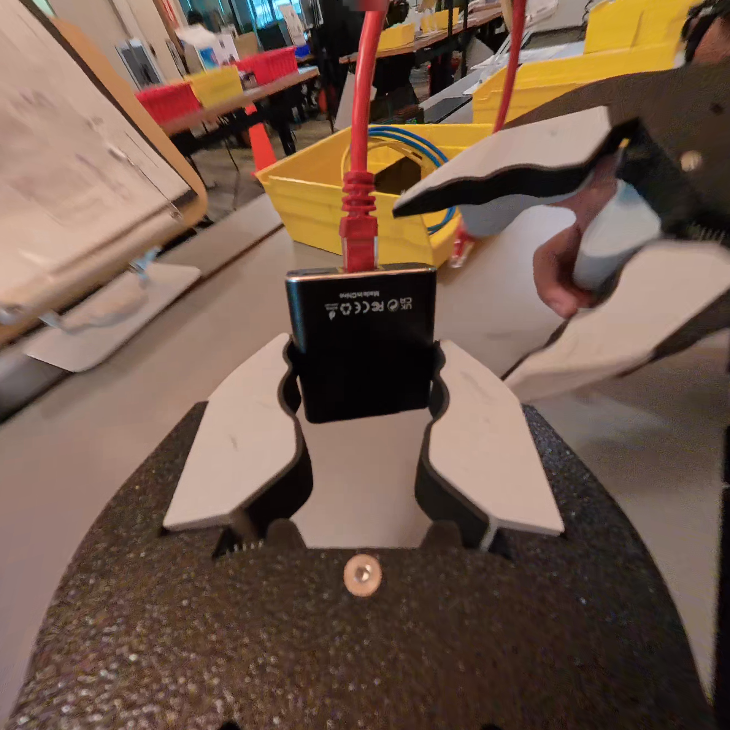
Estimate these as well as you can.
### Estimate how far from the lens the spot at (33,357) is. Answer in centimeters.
42.4 centimeters

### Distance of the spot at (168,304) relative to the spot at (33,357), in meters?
0.188 meters

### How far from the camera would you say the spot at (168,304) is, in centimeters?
45.4 centimeters

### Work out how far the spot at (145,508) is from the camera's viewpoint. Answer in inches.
2.5 inches

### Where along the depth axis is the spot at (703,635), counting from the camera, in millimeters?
149 millimeters

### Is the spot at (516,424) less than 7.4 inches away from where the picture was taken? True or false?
true

